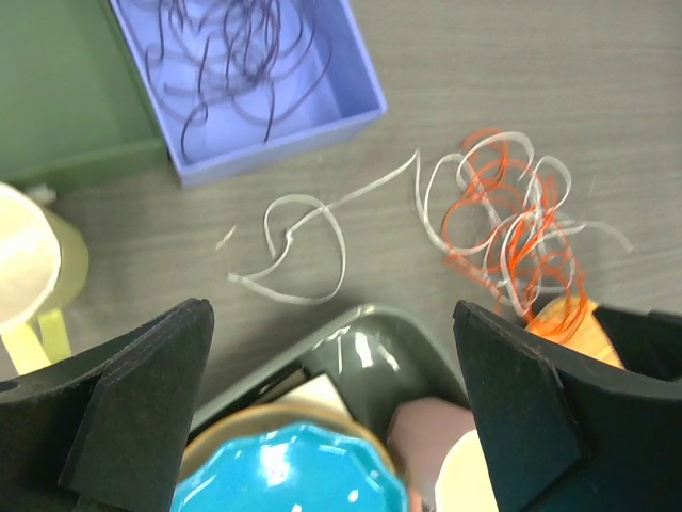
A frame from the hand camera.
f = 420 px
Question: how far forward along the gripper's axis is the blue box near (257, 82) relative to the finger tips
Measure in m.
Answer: Approximately 0.275 m

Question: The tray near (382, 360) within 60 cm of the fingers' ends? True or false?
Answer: True

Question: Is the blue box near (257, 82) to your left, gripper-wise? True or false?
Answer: True

